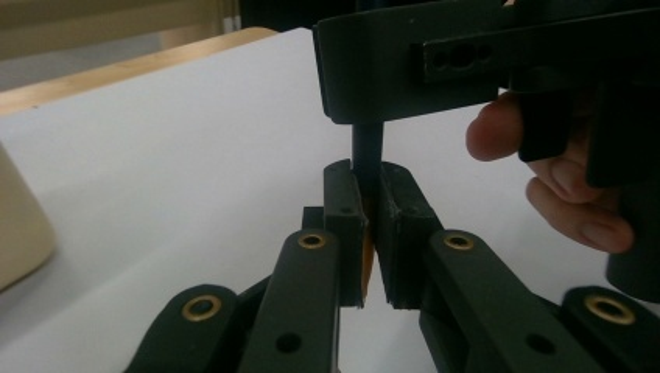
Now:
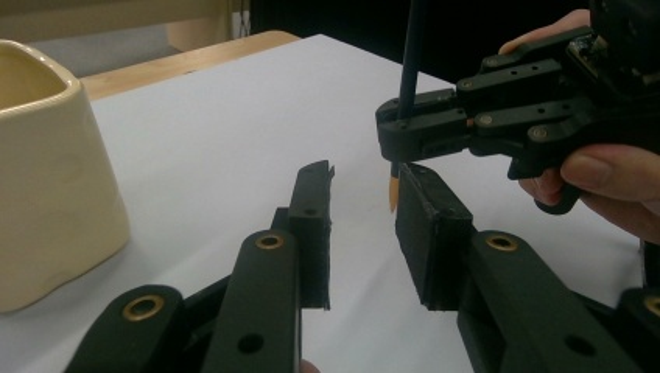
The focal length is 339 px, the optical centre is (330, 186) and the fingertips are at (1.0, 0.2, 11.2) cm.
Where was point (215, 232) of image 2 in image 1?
[165, 238]
